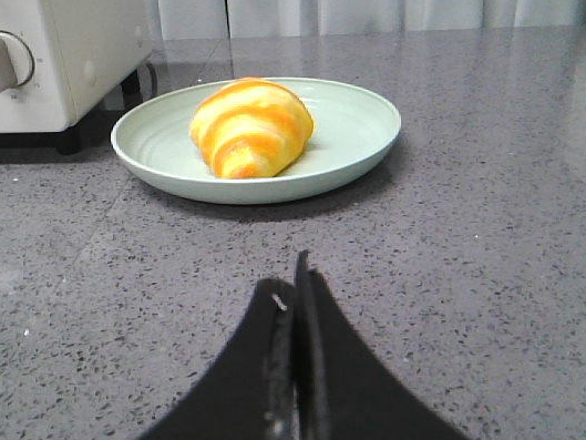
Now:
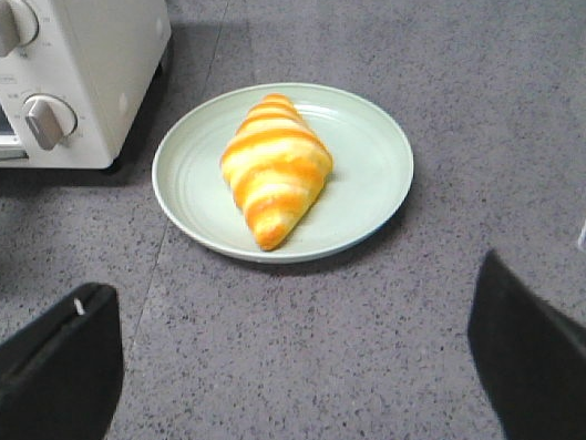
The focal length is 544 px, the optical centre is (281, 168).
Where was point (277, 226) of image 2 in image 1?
[248, 166]
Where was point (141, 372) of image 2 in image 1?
[66, 305]
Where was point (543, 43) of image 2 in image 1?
[527, 65]
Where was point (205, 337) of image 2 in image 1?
[153, 273]
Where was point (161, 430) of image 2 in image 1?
[80, 358]
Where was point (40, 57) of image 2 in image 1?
out of view
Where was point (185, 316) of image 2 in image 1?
[132, 256]
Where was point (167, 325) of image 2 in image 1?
[109, 264]
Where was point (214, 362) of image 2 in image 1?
[161, 294]
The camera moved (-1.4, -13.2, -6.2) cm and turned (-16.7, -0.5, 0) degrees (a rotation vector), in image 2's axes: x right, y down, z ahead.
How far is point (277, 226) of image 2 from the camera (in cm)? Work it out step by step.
Same point in image 1: (248, 166)
Lens distortion: small
Corrected for the turn = (248, 166) rotated by (16.7, 0.5, 0) degrees = (251, 3)
Shift in y = 3 - 226 = -223 px
Pixels from centre = 3 - 168 = -165 px
Depth = (focal length × move down - pixels from centre × move ahead) / shift = (544 × (-13.2) - (-165) × (-6.2)) / (-223) = (-7180.8 - 1023) / (-223) = -8203.8 / (-223) = 36.8 cm
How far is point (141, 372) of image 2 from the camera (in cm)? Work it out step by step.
Same point in image 1: (66, 305)
Lens distortion: small
Corrected for the turn = (66, 305) rotated by (16.7, 0.5, 0) degrees = (78, 143)
Shift in y = 143 - 372 = -229 px
Pixels from centre = 143 - 168 = -25 px
Depth = (focal length × move down - pixels from centre × move ahead) / shift = (544 × (-13.2) - (-25) × (-6.2)) / (-229) = (-7180.8 - 155) / (-229) = -7335.8 / (-229) = 32.0 cm
